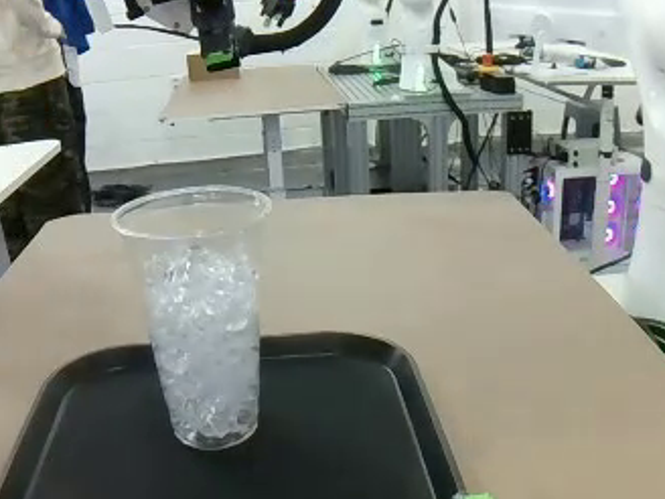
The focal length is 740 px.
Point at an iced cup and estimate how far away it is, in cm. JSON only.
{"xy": [203, 319], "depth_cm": 41.0}
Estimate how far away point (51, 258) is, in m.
0.797
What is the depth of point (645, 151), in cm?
71.9
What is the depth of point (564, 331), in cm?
55.2
